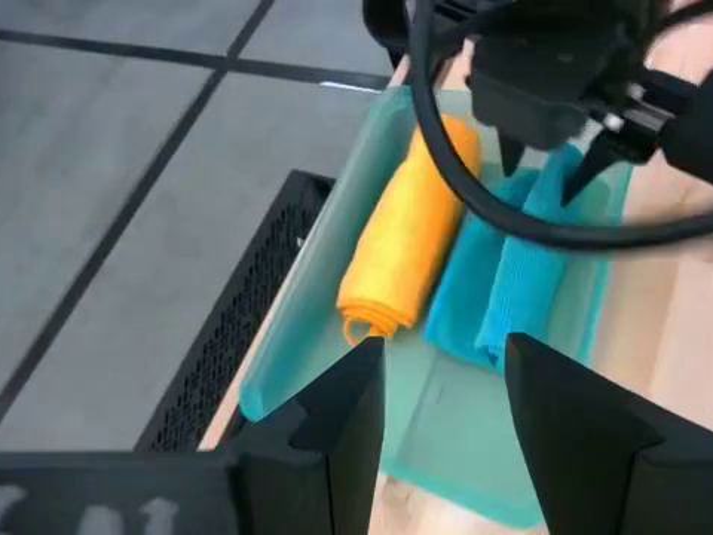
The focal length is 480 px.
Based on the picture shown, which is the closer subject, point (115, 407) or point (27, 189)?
point (115, 407)

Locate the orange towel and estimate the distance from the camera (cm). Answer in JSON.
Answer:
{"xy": [401, 237], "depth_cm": 30.3}

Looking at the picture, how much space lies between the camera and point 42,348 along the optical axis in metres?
1.271

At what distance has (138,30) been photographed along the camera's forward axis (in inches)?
65.21

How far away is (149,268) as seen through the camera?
48.76 inches

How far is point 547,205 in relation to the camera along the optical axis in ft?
0.929

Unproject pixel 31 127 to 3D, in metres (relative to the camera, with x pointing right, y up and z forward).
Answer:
(-1.047, 0.455, 1.646)

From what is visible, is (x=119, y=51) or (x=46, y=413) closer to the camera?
(x=46, y=413)

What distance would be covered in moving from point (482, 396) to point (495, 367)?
0.018 metres

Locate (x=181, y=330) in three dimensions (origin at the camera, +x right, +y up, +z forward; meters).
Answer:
(-0.396, -0.145, 1.134)

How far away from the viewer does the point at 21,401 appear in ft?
3.999

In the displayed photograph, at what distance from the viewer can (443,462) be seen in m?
0.268

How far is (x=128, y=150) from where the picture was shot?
144.3 centimetres

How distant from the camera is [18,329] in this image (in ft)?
4.343

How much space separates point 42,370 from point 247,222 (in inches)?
24.54

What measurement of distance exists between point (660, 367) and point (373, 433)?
23.4 centimetres

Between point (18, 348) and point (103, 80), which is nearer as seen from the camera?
point (18, 348)

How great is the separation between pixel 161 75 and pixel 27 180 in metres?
0.519

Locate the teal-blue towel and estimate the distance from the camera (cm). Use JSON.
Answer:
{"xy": [514, 275], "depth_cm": 27.2}
